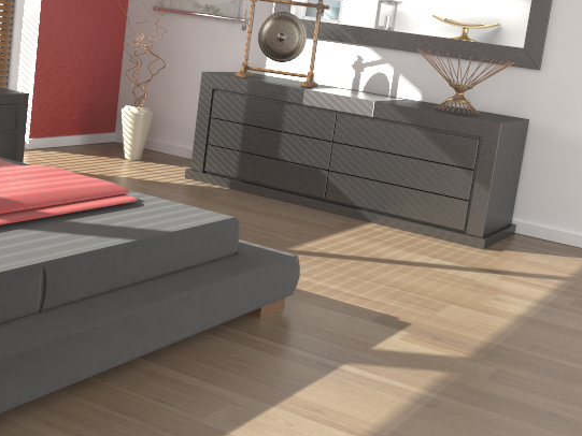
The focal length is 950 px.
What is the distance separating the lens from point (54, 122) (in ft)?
18.9

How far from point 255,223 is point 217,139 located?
0.93 metres

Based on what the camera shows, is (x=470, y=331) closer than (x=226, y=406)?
No

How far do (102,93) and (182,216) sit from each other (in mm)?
3267

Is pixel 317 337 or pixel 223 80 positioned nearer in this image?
pixel 317 337

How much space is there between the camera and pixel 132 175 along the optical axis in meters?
5.22

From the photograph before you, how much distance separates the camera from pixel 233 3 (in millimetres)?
5699

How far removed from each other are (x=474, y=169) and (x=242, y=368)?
2.25 metres

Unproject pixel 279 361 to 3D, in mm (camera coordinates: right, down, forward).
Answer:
(-35, 412, 2778)

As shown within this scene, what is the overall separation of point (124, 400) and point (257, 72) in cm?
359

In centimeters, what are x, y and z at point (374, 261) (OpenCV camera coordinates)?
(35, 18, 407)

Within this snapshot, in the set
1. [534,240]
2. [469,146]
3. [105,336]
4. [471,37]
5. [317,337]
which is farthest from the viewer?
[471,37]

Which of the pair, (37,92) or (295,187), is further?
(37,92)

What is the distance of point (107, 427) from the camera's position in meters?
2.22

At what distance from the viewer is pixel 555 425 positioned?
260 cm

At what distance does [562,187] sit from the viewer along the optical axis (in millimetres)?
4931

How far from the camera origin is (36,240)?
253 cm

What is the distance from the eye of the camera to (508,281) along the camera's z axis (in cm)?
404

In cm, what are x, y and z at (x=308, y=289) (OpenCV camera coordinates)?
(6, 26, 353)

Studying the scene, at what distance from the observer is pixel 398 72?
5.27 meters

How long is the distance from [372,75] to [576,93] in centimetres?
112

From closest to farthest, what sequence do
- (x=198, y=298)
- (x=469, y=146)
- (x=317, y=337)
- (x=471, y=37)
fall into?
1. (x=198, y=298)
2. (x=317, y=337)
3. (x=469, y=146)
4. (x=471, y=37)

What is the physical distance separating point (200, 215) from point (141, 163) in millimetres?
2611
